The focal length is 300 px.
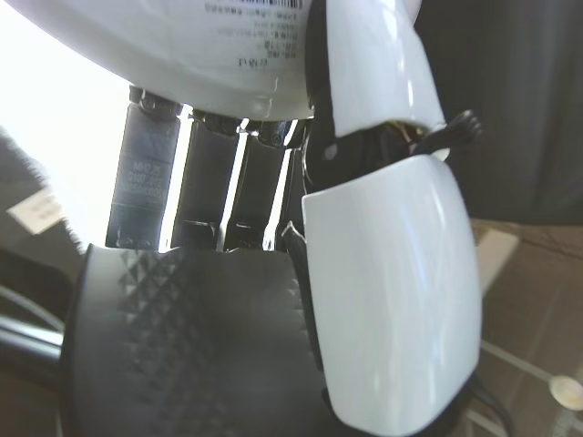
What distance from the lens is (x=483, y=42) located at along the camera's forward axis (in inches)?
27.22

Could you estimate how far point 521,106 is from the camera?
74.4 centimetres

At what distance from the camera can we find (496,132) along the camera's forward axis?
81.6cm

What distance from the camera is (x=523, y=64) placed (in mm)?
685

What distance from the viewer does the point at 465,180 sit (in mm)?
952

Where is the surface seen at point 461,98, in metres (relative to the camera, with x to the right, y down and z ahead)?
(0.424, -0.375, 0.794)

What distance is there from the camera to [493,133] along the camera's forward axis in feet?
2.687

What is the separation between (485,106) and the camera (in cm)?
78.2

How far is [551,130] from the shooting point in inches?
29.65

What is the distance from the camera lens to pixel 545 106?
722 mm
